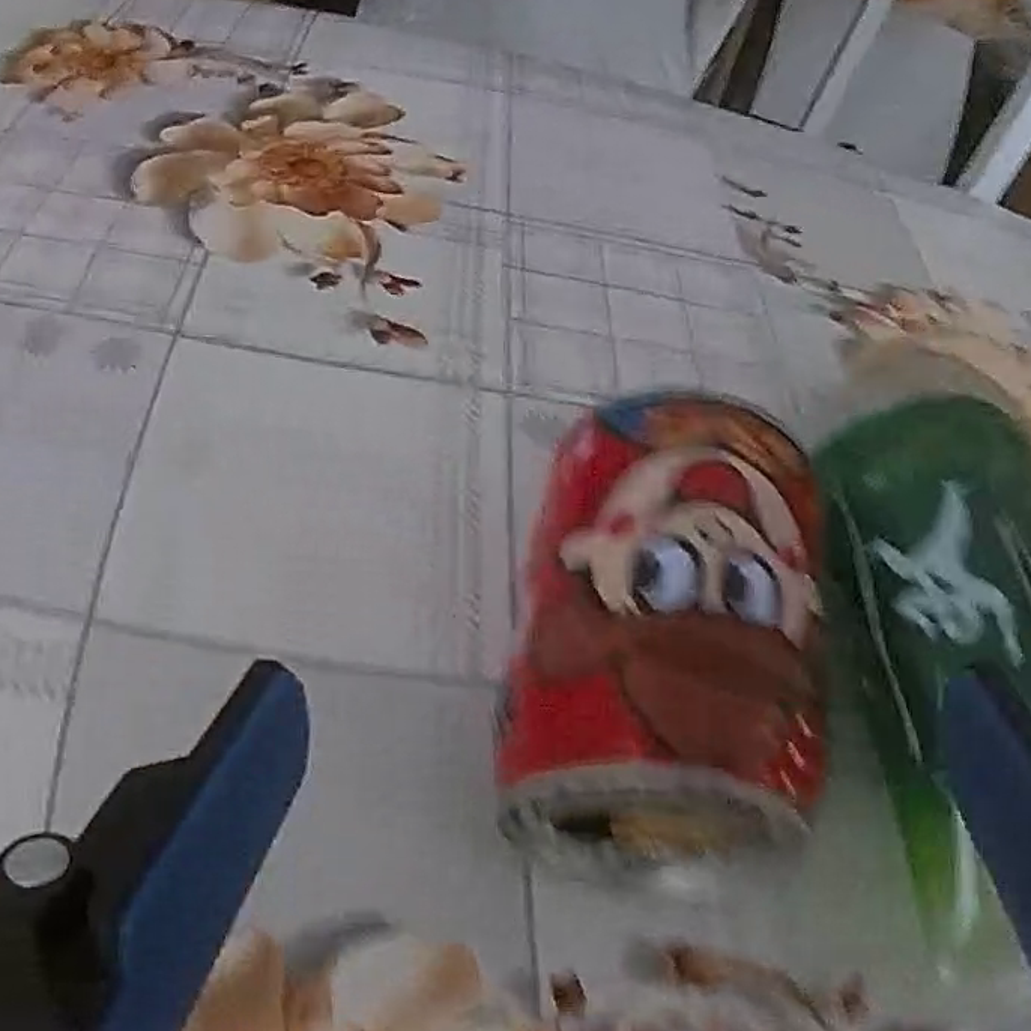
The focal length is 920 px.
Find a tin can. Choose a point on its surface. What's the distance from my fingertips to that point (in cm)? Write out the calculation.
Where the fingertips would meet: at (609, 676), depth ≈ 13.1 cm
Tin can: at (666, 732), depth ≈ 14.4 cm
Forward = object depth - fingertip depth = 14.4 - 13.1 = 1.3 cm
Right of the fingertips ≈ 0.9 cm
Down from the fingertips ≈ 1.3 cm
Distance = √(forward² + right² + down²) = √(1.3² + 0.9² + 1.3²) = 2.0 cm
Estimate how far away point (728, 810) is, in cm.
15.1
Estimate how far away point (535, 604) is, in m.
0.178
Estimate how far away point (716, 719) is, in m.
0.147
